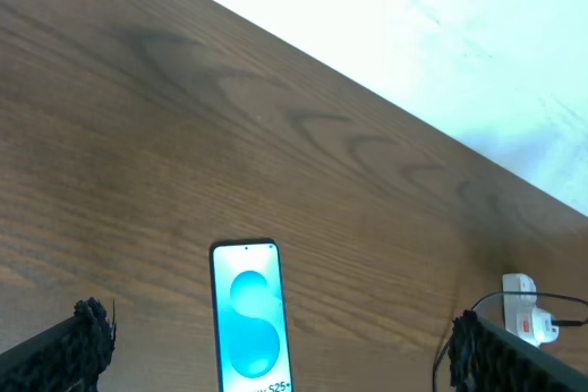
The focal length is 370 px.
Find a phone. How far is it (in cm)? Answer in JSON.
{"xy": [249, 310], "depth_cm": 36.5}
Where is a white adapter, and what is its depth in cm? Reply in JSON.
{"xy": [529, 321], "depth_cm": 55.4}
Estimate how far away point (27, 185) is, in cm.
29.8
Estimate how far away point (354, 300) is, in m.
0.447
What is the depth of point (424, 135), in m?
0.594
